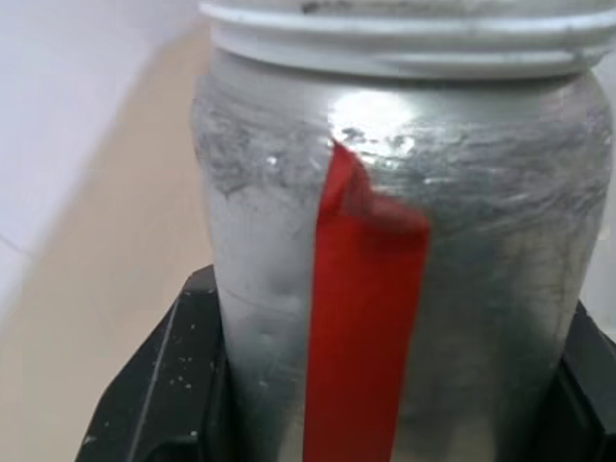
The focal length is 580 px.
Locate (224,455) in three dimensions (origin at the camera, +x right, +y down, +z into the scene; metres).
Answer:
(-0.009, 0.025, 0.064)

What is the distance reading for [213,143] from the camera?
0.06 m

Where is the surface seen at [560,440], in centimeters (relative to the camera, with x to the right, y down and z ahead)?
(2.8, 2.3, 6.4)

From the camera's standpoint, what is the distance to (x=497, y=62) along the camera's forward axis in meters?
0.05

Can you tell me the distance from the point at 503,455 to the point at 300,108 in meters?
0.05

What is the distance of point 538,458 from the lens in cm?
6.8

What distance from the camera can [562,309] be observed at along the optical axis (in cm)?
6.2

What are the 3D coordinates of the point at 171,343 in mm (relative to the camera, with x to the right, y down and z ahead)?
(-16, 13, 68)

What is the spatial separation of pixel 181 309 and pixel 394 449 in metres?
0.03

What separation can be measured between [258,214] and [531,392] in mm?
36

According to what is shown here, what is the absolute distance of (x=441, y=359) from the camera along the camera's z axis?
57 mm

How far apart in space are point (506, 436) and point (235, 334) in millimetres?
33

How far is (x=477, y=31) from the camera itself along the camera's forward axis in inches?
2.06

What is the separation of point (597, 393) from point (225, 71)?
0.05m

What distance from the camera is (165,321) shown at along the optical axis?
0.233ft

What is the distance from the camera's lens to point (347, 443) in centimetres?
6.1

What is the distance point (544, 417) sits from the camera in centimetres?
6.7
